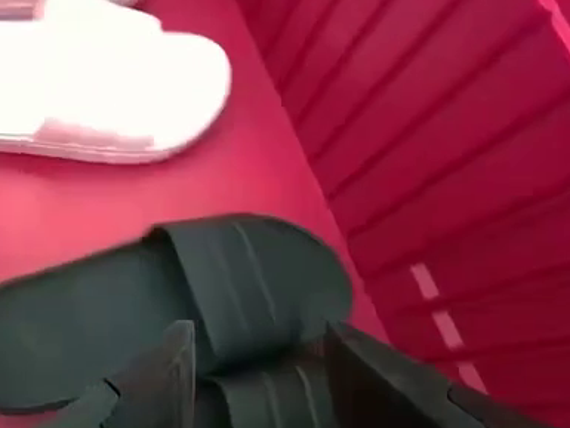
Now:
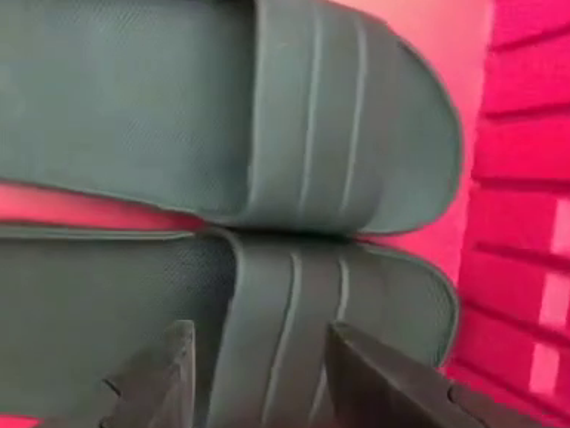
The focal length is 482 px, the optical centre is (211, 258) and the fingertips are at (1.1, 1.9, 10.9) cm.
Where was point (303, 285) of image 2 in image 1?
[277, 393]
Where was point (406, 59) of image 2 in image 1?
[275, 228]
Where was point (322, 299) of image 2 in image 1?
[294, 398]
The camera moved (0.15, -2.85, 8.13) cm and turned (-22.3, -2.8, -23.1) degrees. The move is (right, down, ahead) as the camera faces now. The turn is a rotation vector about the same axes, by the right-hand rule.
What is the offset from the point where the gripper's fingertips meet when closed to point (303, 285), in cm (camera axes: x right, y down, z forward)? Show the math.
Same point in image 1: (277, 393)
Lens distortion: small
With the camera's turn undone = (277, 393) rotated by (22.3, 2.8, 23.1) degrees = (278, 226)
Parallax in y = 226 - 285 = -59 px
Pixels from centre = 226 - 258 = -32 px
Depth = (focal length × move down - pixels from centre × move ahead) / parallax = (482 × (-2.85) - (-32) × 8.13) / (-59) = (-1373.7 - (-260.16)) / (-59) = -1113.54 / (-59) = 18.9 cm
Right of the camera = (x - centre x) × depth / focal length = (303 - 211) × 18.9 / 482 = 3.6 cm
Down from the camera = (y - centre y) × depth / focal length = (285 - 258) × 18.9 / 482 = 1.1 cm
Offset = (right, down, depth) - fingertips = (3.6, 1.1, 18.9) - (1.1, 1.9, 10.9) = (2.5, -0.8, 8.0) cm
Between the fingers? no
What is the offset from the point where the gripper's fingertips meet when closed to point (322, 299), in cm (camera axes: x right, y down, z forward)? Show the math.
Same point in image 1: (294, 398)
Lens distortion: small
With the camera's turn undone = (294, 398) rotated by (22.3, 2.8, 23.1) degrees = (291, 237)
Parallax in y = 237 - 299 = -62 px
Pixels from centre = 237 - 258 = -21 px
Depth = (focal length × move down - pixels from centre × move ahead) / parallax = (482 × (-2.85) - (-21) × 8.13) / (-62) = (-1373.7 - (-170.73)) / (-62) = -1202.97 / (-62) = 19.4 cm
Right of the camera = (x - centre x) × depth / focal length = (322 - 211) × 19.4 / 482 = 4.5 cm
Down from the camera = (y - centre y) × depth / focal length = (299 - 258) × 19.4 / 482 = 1.7 cm
Offset = (right, down, depth) - fingertips = (4.5, 1.7, 19.4) - (1.1, 1.9, 10.9) = (3.4, -0.2, 8.5) cm
Between the fingers? no
